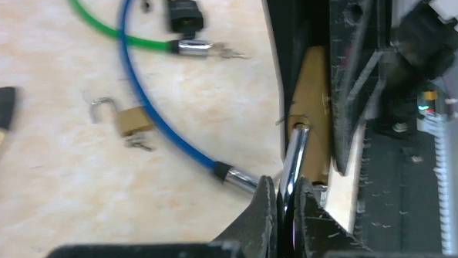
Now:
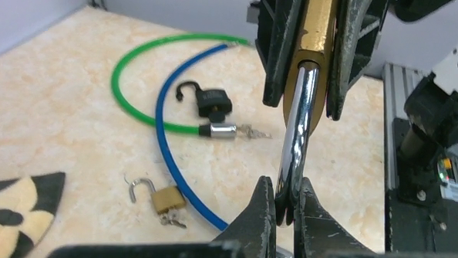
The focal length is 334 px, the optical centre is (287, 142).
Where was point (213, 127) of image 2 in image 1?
[183, 44]
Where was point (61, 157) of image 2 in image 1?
[11, 70]
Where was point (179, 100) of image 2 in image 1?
[146, 11]
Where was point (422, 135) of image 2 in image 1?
[407, 65]
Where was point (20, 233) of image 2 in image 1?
out of view
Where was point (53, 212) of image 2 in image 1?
[5, 131]
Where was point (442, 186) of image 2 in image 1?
[419, 119]
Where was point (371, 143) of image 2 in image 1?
hidden
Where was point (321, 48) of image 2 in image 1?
moved
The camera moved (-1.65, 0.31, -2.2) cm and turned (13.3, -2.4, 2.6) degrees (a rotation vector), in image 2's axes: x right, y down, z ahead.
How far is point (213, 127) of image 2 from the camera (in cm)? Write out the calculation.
In image 1: (183, 44)
Lens distortion: small
Without the rotation = (183, 44) rotated by (-13.3, 2.4, -2.6) degrees = (199, 129)
Parallax in x = 199 - 213 = -14 px
Pixels from centre = 199 - 287 = -88 px
Depth = (focal length * move right - pixels from centre * move ahead) / parallax = (334 * (-1.65) - (-88) * (-2.2)) / (-14) = (-551.1 - 193.6) / (-14) = -744.7 / (-14) = 53.2 cm
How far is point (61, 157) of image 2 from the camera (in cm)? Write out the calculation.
In image 1: (11, 70)
Lens distortion: small
Without the rotation = (11, 70) rotated by (-13.3, 2.4, -2.6) degrees = (37, 161)
Parallax in x = 37 - 61 = -24 px
Pixels from centre = 37 - 287 = -250 px
Depth = (focal length * move right - pixels from centre * move ahead) / parallax = (334 * (-1.65) - (-250) * (-2.2)) / (-24) = (-551.1 - 550) / (-24) = -1101.1 / (-24) = 45.9 cm
